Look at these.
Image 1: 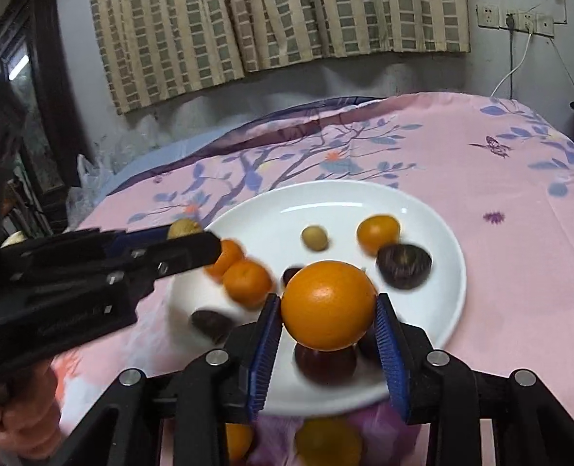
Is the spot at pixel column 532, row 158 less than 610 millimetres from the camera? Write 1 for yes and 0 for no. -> 1
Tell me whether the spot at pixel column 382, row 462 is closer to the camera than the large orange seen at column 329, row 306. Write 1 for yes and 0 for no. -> 0
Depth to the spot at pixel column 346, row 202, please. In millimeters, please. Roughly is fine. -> around 322 millimetres
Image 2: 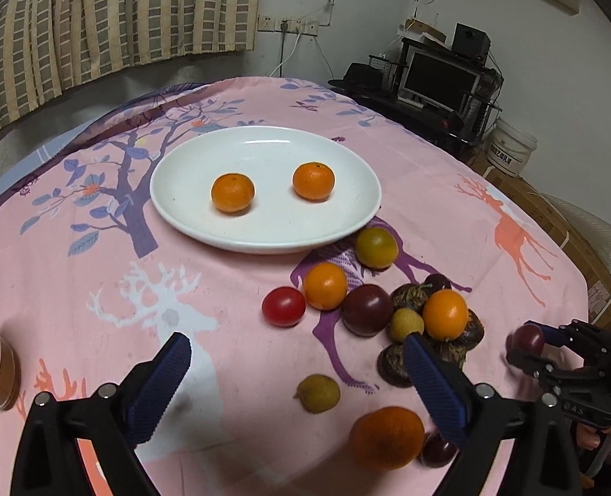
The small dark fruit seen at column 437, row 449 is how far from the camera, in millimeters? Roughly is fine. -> around 114 millimetres
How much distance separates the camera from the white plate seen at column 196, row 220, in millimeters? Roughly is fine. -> around 243 millimetres
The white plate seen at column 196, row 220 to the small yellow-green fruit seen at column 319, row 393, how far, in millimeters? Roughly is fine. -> around 191 millimetres
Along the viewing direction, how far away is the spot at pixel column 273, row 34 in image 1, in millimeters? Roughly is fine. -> around 840 millimetres
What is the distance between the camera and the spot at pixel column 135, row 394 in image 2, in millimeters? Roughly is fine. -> around 60 millimetres
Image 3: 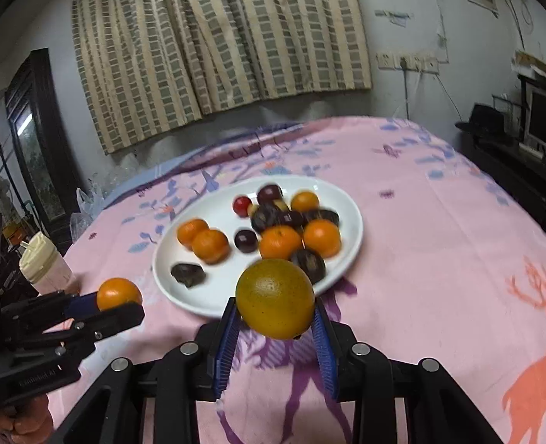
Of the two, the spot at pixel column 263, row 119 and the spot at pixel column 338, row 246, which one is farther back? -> the spot at pixel column 263, row 119
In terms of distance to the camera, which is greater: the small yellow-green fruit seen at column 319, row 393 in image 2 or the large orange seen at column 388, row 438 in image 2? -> the small yellow-green fruit
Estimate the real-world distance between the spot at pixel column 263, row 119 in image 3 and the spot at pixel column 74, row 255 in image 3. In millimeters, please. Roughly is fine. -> around 964 millimetres
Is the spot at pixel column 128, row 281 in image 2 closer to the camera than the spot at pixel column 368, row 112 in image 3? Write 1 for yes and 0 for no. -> 1
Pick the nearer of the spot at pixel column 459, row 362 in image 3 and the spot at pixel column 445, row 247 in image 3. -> the spot at pixel column 459, row 362 in image 3
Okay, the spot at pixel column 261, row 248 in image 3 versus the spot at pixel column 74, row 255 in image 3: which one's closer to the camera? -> the spot at pixel column 261, row 248 in image 3
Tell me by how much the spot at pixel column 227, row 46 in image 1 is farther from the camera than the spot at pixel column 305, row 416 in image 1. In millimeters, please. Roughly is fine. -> around 656 millimetres
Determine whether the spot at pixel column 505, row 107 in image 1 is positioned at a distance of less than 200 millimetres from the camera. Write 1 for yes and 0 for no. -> 0
